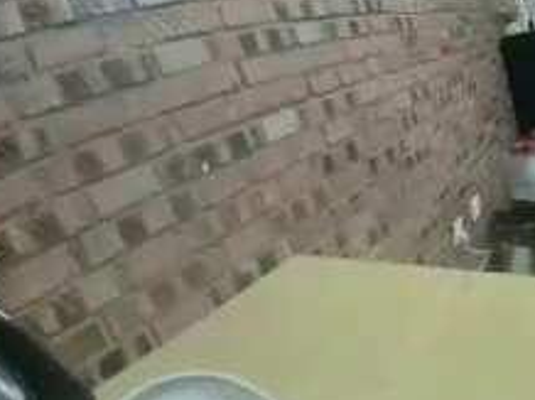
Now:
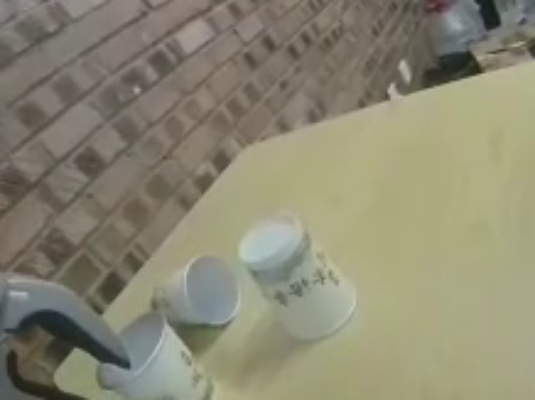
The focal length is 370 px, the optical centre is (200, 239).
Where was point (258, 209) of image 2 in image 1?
[290, 346]
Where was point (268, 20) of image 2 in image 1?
[358, 126]
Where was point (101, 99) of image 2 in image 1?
[166, 167]
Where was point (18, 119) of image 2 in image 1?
[73, 163]
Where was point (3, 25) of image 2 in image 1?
[90, 59]
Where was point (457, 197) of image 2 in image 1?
out of view
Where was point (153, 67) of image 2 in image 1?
[229, 147]
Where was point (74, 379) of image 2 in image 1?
out of view
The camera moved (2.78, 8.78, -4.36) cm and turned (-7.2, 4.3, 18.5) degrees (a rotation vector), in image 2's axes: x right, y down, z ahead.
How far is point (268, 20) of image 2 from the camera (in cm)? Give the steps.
Same point in image 1: (358, 126)
Lens distortion: too large to triangulate
Depth by eye: about 91.5 cm
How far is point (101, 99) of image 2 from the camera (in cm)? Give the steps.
Same point in image 1: (166, 167)
Lens distortion: too large to triangulate
Depth by eye: about 63.1 cm
